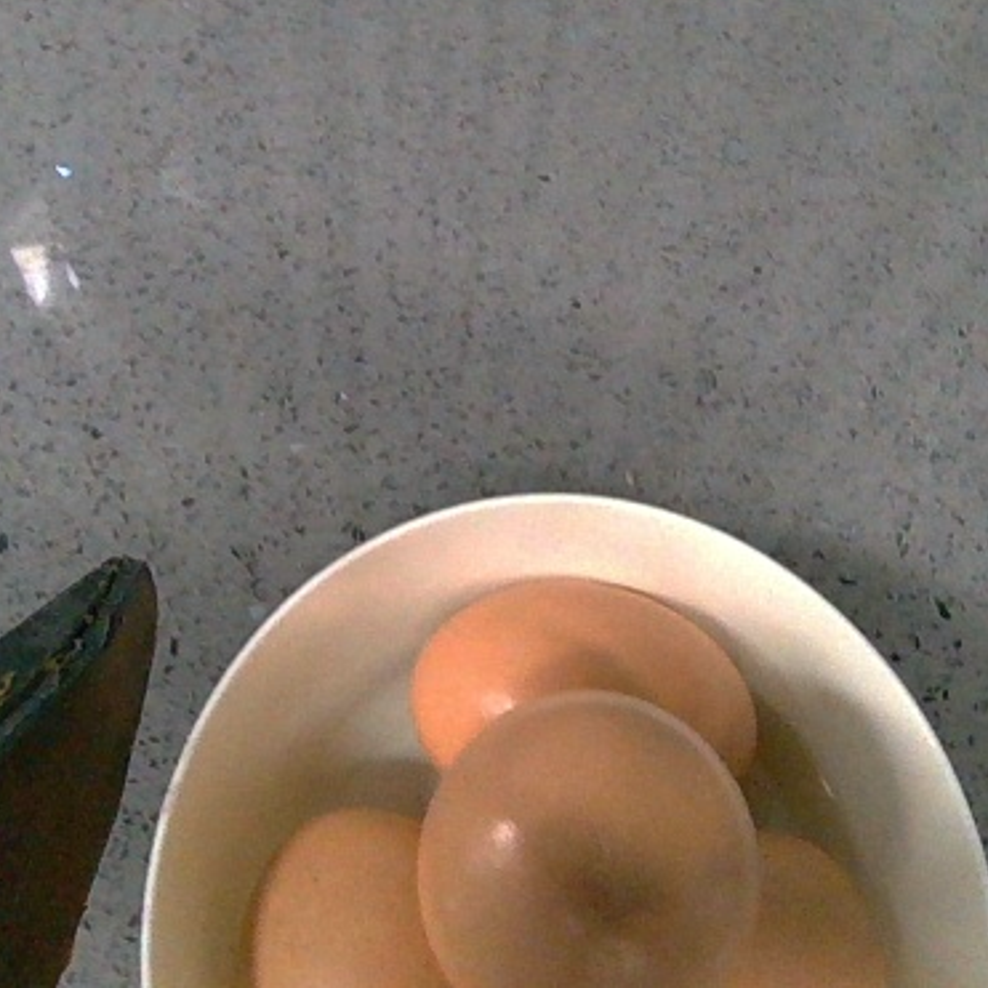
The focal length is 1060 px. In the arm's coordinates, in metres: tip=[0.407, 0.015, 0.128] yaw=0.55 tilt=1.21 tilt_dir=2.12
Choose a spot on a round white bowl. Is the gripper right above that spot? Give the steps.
Round white bowl: at (302, 733)
Where the gripper would land: (541, 716)
Error right in the image ≈ -0.033 m
Error up in the image ≈ 0.013 m
Image right, in the arm's axes = (cos(yaw), sin(yaw)) = (cos(0.55), sin(0.55)) = (0.853, 0.523)
Image up, in the arm's axes = (-sin(yaw), cos(yaw)) = (-0.523, 0.853)
Move = error right · image right + error up · image up = -0.033 · (0.853, 0.523) + 0.013 · (-0.523, 0.853) = (-0.035, -0.006) m
Target = tip + move = (0.407, 0.015) + (-0.035, -0.006) = (0.372, 0.009) m
Length of the move = √((-0.035)² + (-0.006)²) = 0.036 m
Lined up (within 0.02 m)? 0.036 ≥ 0.02, so no
